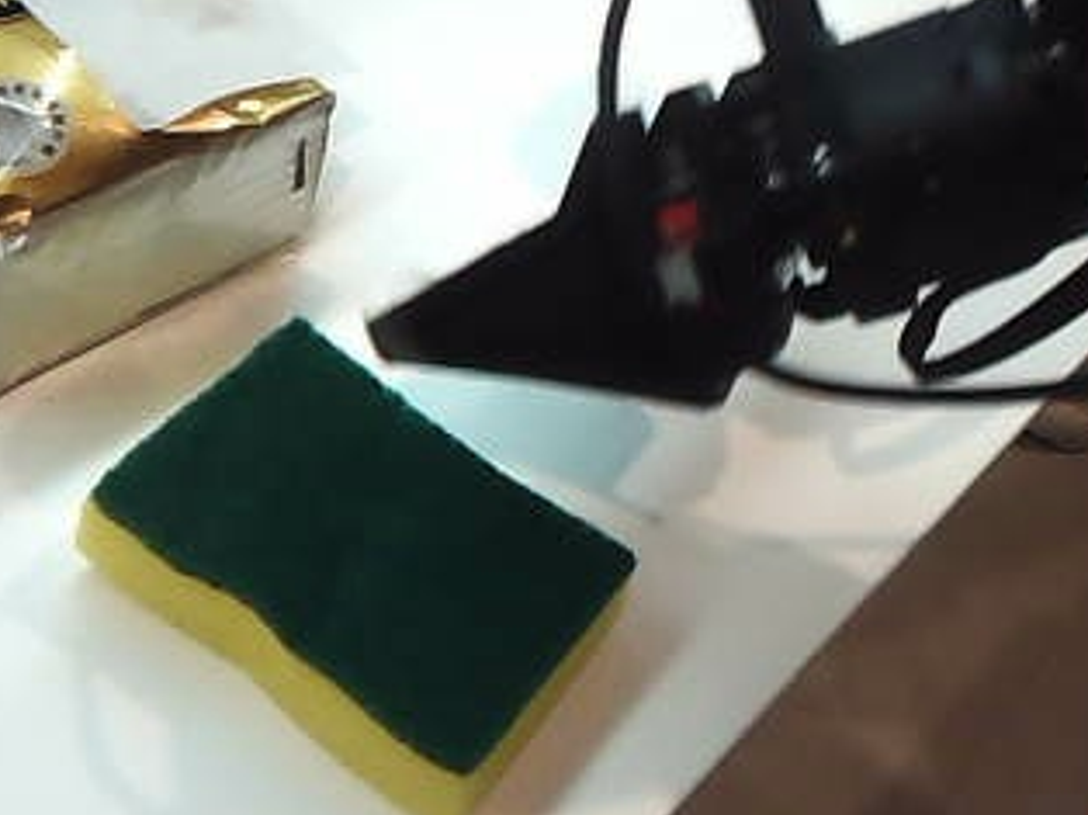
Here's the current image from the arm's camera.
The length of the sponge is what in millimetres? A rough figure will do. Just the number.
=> 104
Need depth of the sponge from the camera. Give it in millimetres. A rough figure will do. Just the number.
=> 341
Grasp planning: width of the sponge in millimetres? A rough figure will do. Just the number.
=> 68
